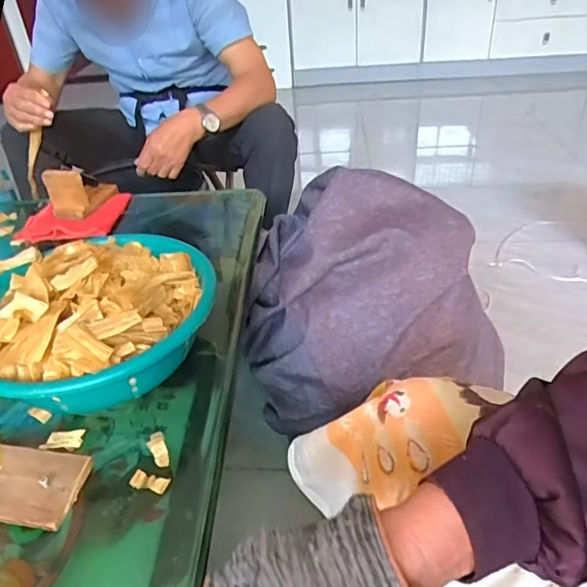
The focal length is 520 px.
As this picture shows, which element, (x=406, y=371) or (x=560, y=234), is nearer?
(x=406, y=371)

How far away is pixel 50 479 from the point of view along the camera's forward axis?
0.447 m

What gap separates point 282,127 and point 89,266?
77.1 centimetres

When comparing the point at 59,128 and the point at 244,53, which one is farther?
the point at 59,128

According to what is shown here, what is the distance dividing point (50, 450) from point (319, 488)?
270mm

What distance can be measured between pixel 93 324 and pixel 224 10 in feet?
2.967

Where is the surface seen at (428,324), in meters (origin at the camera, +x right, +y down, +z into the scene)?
(0.203, 0.047, 0.772)

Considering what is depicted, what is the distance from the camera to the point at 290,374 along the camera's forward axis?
0.788m

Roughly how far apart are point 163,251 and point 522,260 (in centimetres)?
130.4

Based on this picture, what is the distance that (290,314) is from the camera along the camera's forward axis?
77.9cm

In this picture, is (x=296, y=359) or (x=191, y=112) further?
(x=191, y=112)

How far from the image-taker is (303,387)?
80.4 centimetres

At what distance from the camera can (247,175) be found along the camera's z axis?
4.245ft

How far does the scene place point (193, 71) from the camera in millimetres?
1329

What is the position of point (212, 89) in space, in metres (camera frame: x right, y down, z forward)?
(-0.222, -0.557, 1.411)

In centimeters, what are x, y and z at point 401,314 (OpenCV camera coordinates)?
(15.8, 3.1, 75.7)

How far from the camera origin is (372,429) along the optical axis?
0.464m

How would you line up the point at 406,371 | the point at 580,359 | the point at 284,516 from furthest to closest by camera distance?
1. the point at 284,516
2. the point at 406,371
3. the point at 580,359

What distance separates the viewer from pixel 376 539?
251 mm

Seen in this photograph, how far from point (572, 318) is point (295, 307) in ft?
2.906

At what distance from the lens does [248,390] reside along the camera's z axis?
3.774ft

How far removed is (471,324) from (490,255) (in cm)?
88.6

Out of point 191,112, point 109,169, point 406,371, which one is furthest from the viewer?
point 109,169
